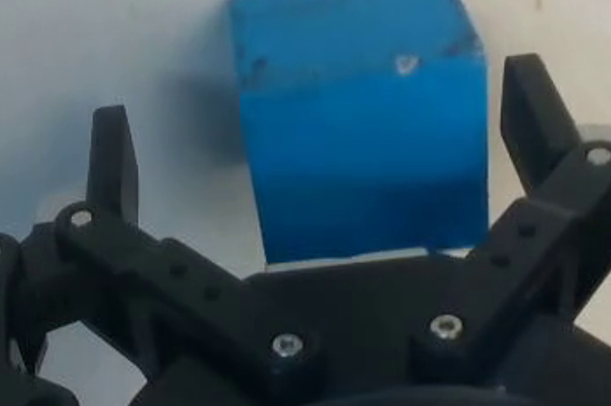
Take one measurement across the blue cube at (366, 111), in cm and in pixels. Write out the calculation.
True size: about 5.0 cm
Edge pixels: (240, 126), (487, 97)
Size in pixels = sqrt((487 - 240)^2 + (126 - 97)^2) = 249 px
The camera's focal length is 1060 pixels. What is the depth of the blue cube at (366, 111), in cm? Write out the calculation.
Distance = focal length * true size / size in pixels = 1060 * 5.0 / 249 = 21.3 cm
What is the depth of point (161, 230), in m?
0.298
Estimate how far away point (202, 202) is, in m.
0.292
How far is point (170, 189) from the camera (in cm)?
28.9
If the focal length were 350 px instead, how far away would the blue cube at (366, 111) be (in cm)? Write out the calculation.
Distance = focal length * true size / size in pixels = 350 * 5.0 / 249 = 7.0 cm
